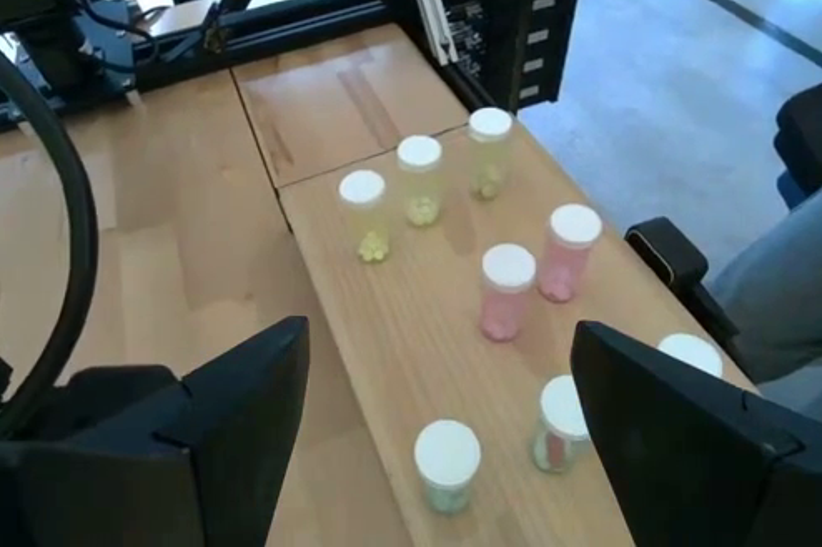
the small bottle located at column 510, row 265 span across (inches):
0.8
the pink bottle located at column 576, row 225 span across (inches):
0.9
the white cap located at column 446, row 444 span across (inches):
1.0
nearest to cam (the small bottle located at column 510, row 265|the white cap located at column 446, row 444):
white cap
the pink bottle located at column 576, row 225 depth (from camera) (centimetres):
28.2
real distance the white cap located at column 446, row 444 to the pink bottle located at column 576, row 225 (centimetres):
13.5
